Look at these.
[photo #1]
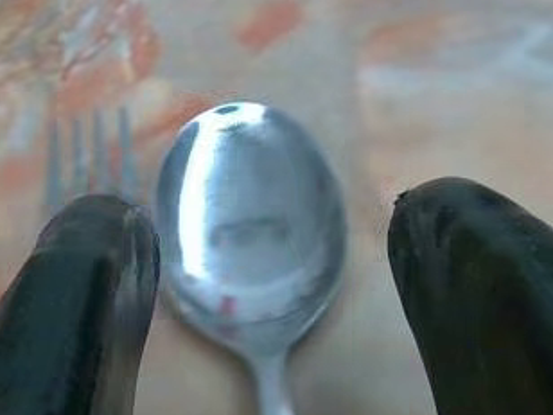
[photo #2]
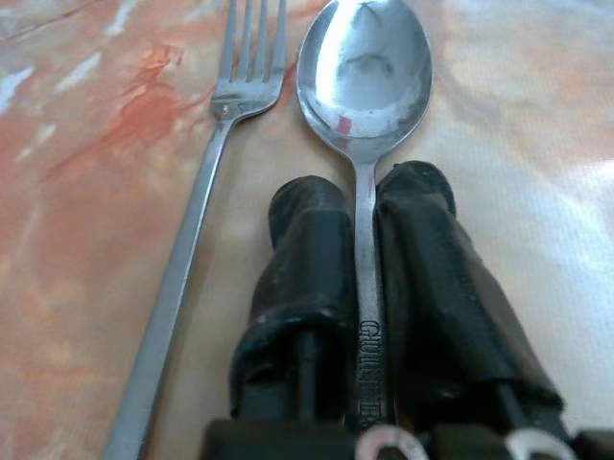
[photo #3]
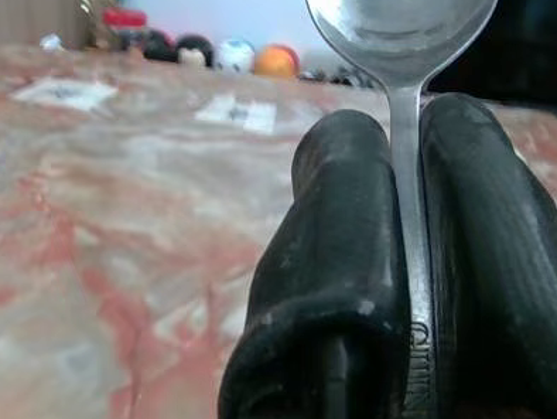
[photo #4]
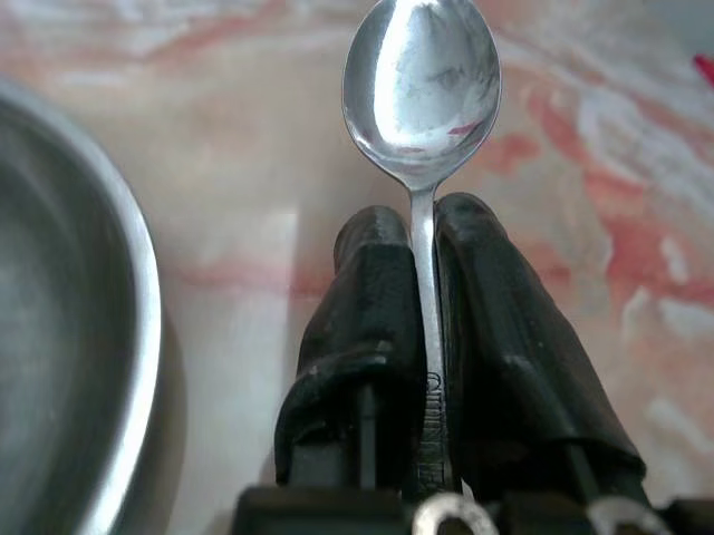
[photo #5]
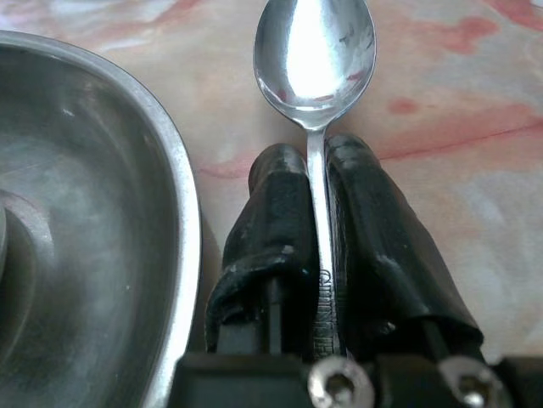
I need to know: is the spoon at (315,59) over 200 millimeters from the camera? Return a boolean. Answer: false
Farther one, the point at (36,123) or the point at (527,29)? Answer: point at (527,29)
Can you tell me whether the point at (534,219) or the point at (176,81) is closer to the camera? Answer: point at (534,219)
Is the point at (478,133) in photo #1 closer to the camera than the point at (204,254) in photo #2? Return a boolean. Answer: false
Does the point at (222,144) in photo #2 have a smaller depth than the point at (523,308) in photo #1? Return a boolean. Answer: false
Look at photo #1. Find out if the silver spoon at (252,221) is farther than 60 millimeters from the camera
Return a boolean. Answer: true
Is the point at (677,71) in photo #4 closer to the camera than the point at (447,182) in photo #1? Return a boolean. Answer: false
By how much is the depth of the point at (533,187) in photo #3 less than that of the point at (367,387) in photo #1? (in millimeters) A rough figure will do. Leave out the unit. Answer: 50
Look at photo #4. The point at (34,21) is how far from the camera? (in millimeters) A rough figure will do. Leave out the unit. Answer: 180
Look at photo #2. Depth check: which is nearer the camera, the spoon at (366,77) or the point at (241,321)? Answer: point at (241,321)
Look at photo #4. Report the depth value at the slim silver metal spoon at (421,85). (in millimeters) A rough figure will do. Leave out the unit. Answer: 112
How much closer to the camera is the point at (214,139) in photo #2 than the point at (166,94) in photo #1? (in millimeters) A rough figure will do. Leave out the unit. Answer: 84
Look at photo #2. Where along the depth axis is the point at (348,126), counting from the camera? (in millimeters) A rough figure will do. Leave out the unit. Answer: 121
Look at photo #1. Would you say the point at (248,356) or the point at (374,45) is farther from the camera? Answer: point at (374,45)
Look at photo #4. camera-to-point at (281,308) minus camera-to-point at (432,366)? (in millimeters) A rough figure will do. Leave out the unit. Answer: 58
